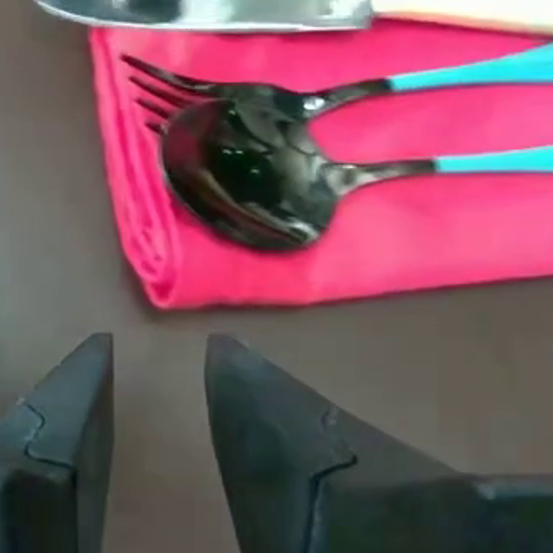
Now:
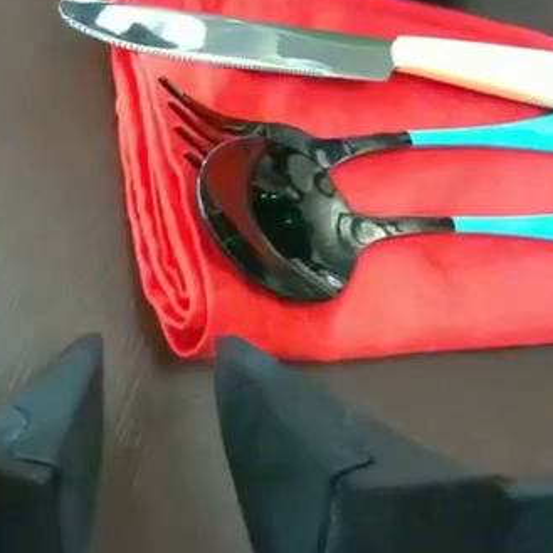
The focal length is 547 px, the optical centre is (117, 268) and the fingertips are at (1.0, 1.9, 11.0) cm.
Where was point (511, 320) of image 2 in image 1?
[505, 254]
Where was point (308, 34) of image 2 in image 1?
out of view
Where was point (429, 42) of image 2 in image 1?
out of view
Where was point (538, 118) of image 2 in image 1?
[538, 48]
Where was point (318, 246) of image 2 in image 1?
[290, 197]
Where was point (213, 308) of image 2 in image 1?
[183, 263]
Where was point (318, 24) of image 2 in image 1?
out of view
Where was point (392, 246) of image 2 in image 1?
[374, 190]
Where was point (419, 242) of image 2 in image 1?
[403, 185]
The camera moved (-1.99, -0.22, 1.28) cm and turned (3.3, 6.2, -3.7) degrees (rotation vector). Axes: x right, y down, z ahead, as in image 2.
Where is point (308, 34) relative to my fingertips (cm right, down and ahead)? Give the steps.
Match in image 1: out of view, so can't triangulate
Depth by eye: about 15.9 cm
Right of the camera = (x - centre x) * depth / focal length = (308 - 117) * 15.9 / 547 = 5.6 cm
Down from the camera = (y - centre y) * depth / focal length = (34 - 268) * 15.9 / 547 = -6.8 cm
Offset = (right, down, depth) - fingertips = (5.6, -6.8, 15.9) - (1.0, 1.9, 11.0) = (4.6, -8.7, 4.9) cm
Between the fingers? no
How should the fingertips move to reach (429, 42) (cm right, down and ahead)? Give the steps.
Match in image 1: out of view, so can't triangulate
Depth by eye: about 17.2 cm
Right of the camera = (x - centre x) * depth / focal length = (429 - 117) * 17.2 / 547 = 9.8 cm
Down from the camera = (y - centre y) * depth / focal length = (42 - 268) * 17.2 / 547 = -7.1 cm
Offset = (right, down, depth) - fingertips = (9.8, -7.1, 17.2) - (1.0, 1.9, 11.0) = (8.8, -9.0, 6.2) cm
Between the fingers? no
